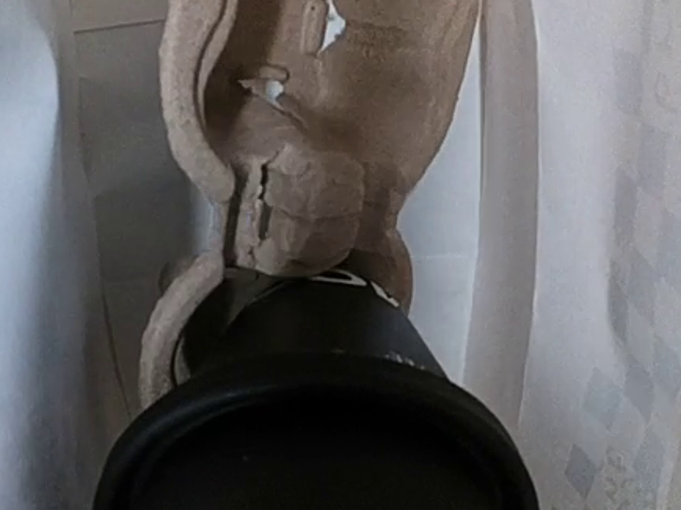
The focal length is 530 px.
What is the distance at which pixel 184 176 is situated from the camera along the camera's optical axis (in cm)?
19.9

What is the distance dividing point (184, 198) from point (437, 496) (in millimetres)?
162

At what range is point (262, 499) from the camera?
0.210 feet

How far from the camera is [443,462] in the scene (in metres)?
0.076

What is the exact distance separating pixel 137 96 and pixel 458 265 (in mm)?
144

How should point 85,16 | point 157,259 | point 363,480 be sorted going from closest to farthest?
point 363,480, point 85,16, point 157,259

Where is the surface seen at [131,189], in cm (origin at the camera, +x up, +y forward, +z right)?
(2.6, 19.1, -7.9)

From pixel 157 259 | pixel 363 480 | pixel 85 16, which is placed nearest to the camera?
pixel 363 480

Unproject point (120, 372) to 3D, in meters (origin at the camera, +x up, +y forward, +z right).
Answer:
(-0.049, 0.207, -0.092)

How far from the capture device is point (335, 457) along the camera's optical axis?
0.234 ft

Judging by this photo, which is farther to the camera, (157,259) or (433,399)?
(157,259)

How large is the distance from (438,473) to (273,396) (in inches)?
1.06

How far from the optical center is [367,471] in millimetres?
70

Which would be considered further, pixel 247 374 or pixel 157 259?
pixel 157 259

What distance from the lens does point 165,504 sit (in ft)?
0.222

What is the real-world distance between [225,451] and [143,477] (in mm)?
18

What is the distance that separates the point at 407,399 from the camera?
0.255ft

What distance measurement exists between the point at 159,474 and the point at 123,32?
6.30 inches

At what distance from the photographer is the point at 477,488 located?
76 millimetres

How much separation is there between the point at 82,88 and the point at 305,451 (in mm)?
160

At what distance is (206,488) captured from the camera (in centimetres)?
6.7

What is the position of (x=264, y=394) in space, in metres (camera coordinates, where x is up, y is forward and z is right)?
(-0.021, 0.076, -0.011)
